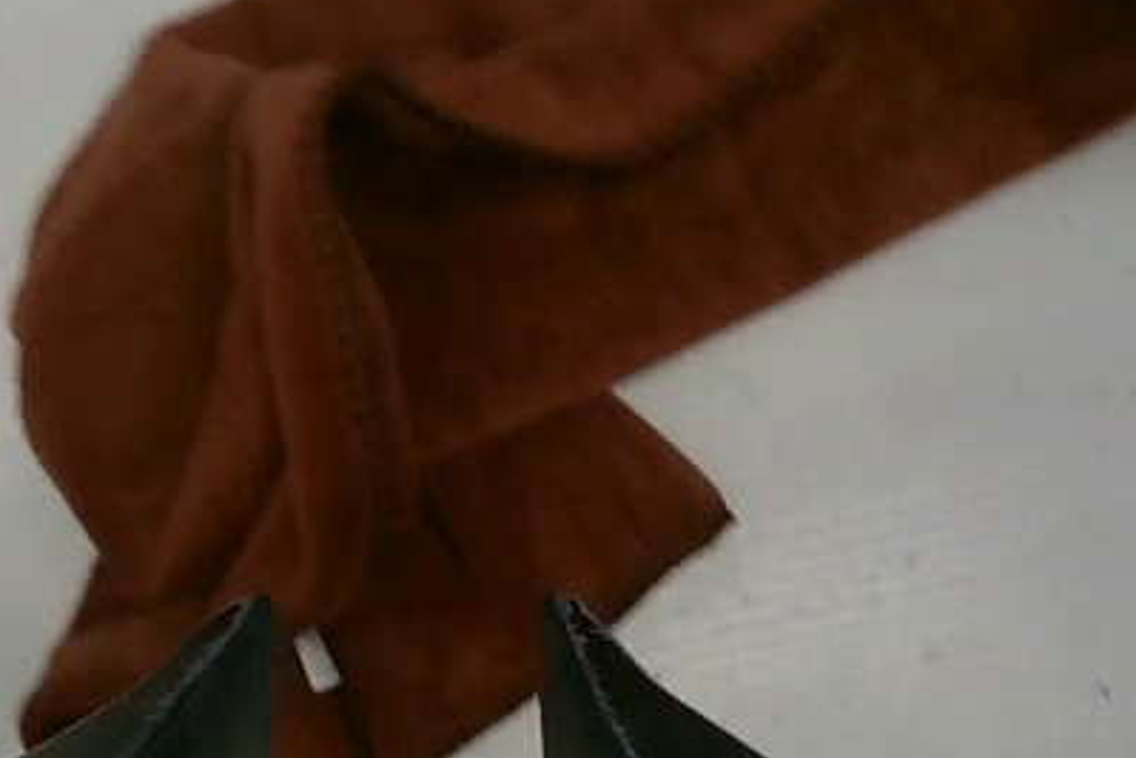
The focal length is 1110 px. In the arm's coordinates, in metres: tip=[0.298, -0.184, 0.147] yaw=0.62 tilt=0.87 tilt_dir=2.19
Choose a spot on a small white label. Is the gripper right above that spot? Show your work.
Small white label: at (317, 662)
Spot straight below the gripper: (427, 543)
Error right in the picture ~ -0.026 m
Error up in the picture ~ -0.028 m
Picture right, in the arm's axes = (cos(yaw), sin(yaw)) = (cos(0.62), sin(0.62)) = (0.814, 0.581)
Picture up, in the arm's axes = (-sin(yaw), cos(yaw)) = (-0.581, 0.814)
Move = error right * picture right + error up * picture up = -0.026 * (0.814, 0.581) + (-0.028) * (-0.581, 0.814) = (-0.005, -0.038) m
New position = tip + move = (0.298, -0.184) + (-0.005, -0.038) = (0.293, -0.222) m
Distance to move = sqrt((-0.005)**2 + (-0.038)**2) = 0.038 m
Lined up (within 0.02 m)? 0.038 >= 0.02, so no
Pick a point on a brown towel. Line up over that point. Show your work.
Brown towel: at (405, 198)
Spot straight below the gripper: (427, 543)
Error right in the picture ~ -0.005 m
Error up in the picture ~ 0.079 m
Picture right, in the arm's axes = (cos(yaw), sin(yaw)) = (cos(0.62), sin(0.62)) = (0.814, 0.581)
Picture up, in the arm's axes = (-sin(yaw), cos(yaw)) = (-0.581, 0.814)
Move = error right * picture right + error up * picture up = -0.005 * (0.814, 0.581) + 0.079 * (-0.581, 0.814) = (-0.050, 0.061) m
New position = tip + move = (0.298, -0.184) + (-0.050, 0.061) = (0.248, -0.123) m
Distance to move = sqrt((-0.050)**2 + 0.061**2) = 0.079 m
Lined up already (within 0.02 m)? 0.079 >= 0.02, so no
